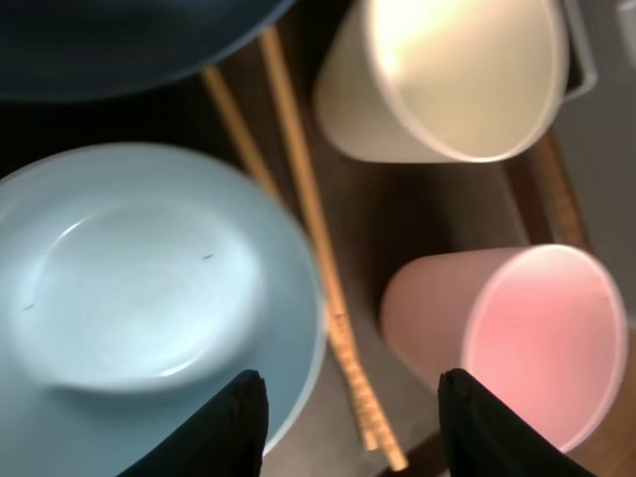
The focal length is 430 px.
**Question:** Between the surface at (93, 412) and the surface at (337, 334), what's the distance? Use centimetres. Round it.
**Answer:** From the surface at (93, 412) to the surface at (337, 334) it is 10 centimetres.

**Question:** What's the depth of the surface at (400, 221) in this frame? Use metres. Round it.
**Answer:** From the lens, the surface at (400, 221) is about 0.22 metres away.

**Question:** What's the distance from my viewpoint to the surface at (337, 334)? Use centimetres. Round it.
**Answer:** Seen from the camera, the surface at (337, 334) lies at a depth of 21 centimetres.

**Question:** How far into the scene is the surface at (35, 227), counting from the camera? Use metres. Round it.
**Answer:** The surface at (35, 227) lies at roughly 0.15 metres from the camera.

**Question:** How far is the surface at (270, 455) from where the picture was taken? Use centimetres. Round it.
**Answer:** Along the camera's viewing axis, the surface at (270, 455) is 20 centimetres out.

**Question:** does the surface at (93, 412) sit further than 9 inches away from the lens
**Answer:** No.

